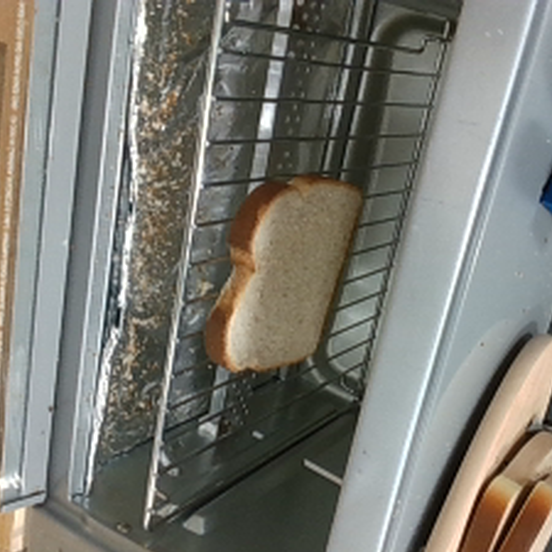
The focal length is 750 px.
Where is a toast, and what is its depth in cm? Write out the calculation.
Location: (276, 271)
Endpoints: (257, 368), (306, 175)
Span in the image = √((306 - 257)² + (368 - 175)²) = 199 px
True span ≈ 9.9 cm
Depth = focal length × true span / span in the image = 750 × 9.9 / 199 = 37.3 cm
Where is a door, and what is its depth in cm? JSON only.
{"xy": [20, 271], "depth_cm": 33.4}
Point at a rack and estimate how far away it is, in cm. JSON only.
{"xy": [349, 148], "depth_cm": 48.6}
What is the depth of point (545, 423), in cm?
46.2
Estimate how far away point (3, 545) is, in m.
0.408
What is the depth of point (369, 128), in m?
0.497
